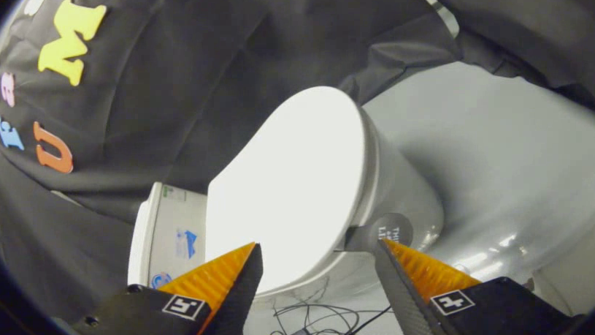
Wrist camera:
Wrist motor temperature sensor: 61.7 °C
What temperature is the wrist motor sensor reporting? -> 61.7 °C
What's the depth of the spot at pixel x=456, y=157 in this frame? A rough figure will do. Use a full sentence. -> The estimated depth of the spot at pixel x=456, y=157 from the camera is 51 cm.
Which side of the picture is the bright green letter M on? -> The letter M is on the left side, but it is yellow rather than green.
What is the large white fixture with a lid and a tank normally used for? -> It is a toilet, used for disposing of human waste by flushing it away.
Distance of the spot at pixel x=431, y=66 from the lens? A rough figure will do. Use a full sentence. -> The z-distance from the camera to the spot at pixel x=431, y=66 is 71 cm.
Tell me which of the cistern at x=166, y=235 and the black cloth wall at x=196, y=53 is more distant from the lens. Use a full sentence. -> Of the cistern at x=166, y=235 and the black cloth wall at x=196, y=53, the one sitting further away is the black cloth wall.
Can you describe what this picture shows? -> A gripper with orange-lined fingers is in front of a white toilet, with black cloth hung behind it and colourful letters on the cloth.
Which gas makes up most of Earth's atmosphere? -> Nitrogen makes up most of Earth's atmosphere.
